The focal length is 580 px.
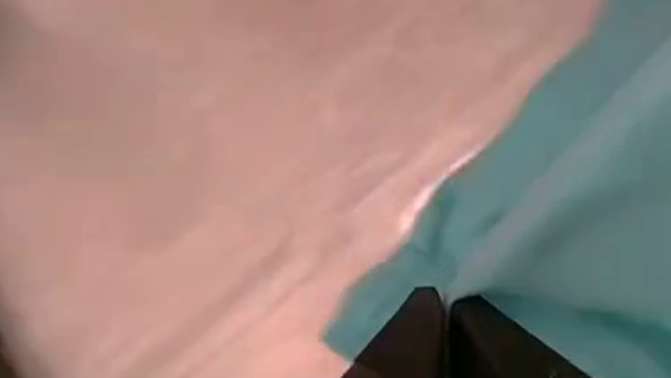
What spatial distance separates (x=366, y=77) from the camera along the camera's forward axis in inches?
10.06

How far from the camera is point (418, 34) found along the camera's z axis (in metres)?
0.253

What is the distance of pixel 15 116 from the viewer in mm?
294

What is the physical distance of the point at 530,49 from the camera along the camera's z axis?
240mm

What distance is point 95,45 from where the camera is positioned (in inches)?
11.43

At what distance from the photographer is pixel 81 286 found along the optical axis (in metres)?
0.268

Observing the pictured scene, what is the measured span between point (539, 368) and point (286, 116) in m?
0.204

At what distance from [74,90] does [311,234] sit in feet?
0.449

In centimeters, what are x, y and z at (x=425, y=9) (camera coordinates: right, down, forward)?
(4.0, -7.8, 25.4)

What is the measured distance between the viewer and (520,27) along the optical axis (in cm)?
24.2

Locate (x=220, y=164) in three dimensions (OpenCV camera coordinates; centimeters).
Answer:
(-5.0, -1.0, 26.4)

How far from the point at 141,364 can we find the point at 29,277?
0.070 meters

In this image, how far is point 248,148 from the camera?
26.2 centimetres

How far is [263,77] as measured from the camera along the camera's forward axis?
267 mm

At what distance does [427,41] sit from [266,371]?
15.6 cm

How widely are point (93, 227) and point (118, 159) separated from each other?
3.3cm

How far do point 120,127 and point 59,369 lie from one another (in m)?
0.112

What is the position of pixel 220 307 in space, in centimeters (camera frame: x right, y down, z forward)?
(-4.9, 5.1, 25.1)
